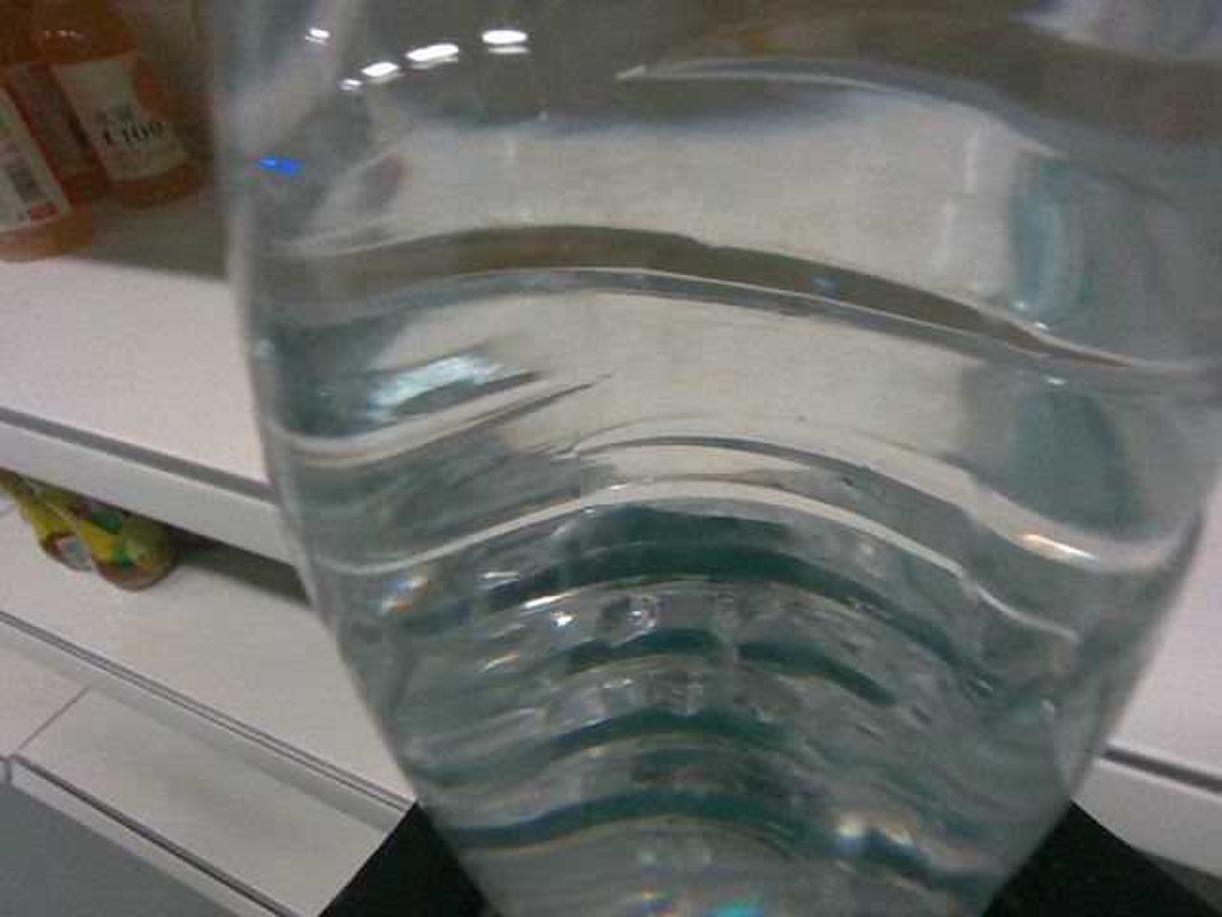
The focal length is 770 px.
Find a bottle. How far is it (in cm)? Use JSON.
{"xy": [111, 90], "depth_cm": 54.6}
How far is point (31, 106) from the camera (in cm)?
56.3
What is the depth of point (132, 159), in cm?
57.4
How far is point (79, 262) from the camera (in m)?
0.518
